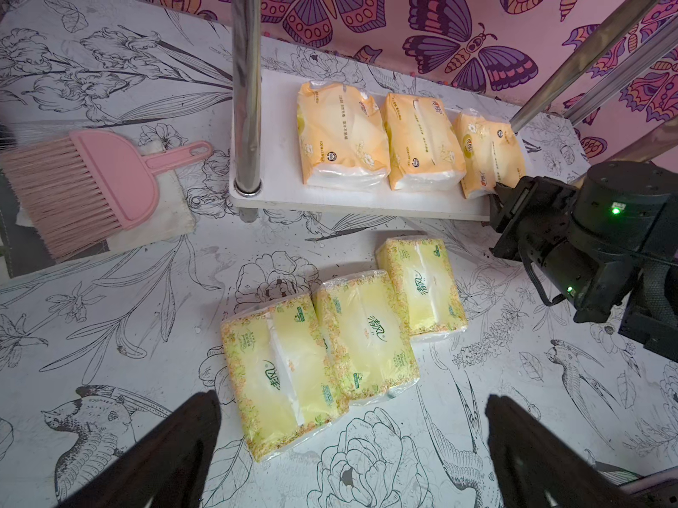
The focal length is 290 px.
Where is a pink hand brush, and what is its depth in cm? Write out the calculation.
Pixel: (83, 178)
Opposite edges: (94, 130), (137, 225)
Span in pixels = sqrt((137 - 94)^2 + (225 - 130)^2) = 104 px
Physical span: about 11.8 cm
Distance = focal length * physical span / span in pixels = 290 * 11.8 / 104 = 32.9 cm
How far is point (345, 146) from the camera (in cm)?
32.7
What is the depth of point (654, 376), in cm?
49.3
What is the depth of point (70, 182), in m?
0.304
